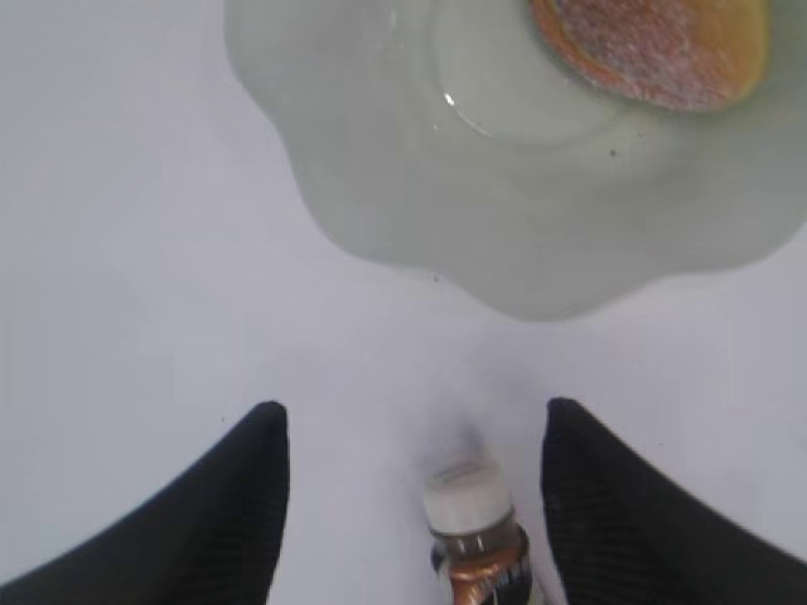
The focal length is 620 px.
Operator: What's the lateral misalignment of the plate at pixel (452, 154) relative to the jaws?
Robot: 1.6 centimeters to the right
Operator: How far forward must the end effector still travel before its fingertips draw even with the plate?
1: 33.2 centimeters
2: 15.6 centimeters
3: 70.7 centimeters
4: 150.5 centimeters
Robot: 2
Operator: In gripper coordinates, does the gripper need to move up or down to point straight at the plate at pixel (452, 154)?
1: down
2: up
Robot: 2
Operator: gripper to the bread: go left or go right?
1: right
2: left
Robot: 1
